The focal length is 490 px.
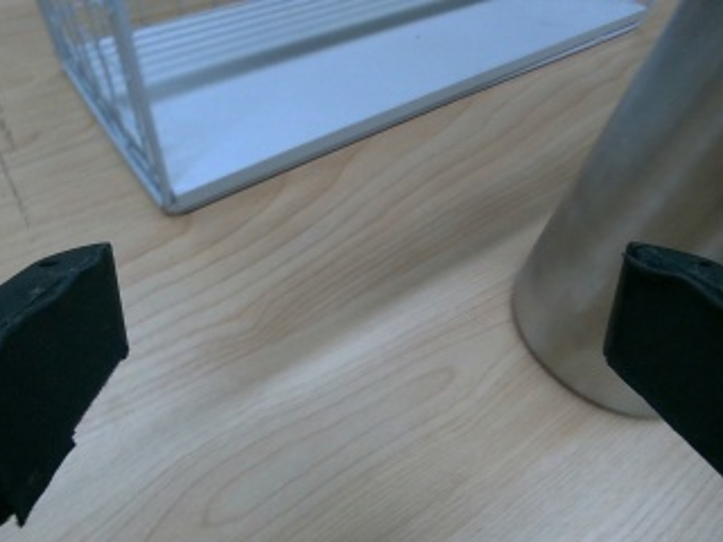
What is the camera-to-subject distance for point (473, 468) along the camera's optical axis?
0.586ft

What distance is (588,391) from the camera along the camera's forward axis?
0.200 meters

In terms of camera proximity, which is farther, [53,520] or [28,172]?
[28,172]

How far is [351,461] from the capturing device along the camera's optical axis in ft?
0.576

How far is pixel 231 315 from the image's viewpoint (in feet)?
0.674

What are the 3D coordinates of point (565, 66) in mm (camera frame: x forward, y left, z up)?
(354, -143, 144)

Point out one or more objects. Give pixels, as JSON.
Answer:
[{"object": "tumbler", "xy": [685, 179]}]

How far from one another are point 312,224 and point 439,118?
116 mm

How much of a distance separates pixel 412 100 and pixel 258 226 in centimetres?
12.2

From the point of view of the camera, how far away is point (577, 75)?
13.69 inches

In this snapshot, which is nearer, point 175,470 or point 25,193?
point 175,470

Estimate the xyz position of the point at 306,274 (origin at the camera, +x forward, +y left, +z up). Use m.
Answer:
(0.222, 0.026, -0.002)

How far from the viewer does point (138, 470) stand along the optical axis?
165 mm

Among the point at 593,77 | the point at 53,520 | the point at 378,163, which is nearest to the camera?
the point at 53,520

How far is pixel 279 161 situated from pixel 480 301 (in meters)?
0.121

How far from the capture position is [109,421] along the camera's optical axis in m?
0.174

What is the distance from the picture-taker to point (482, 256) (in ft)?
0.781

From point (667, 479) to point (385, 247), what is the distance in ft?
0.468
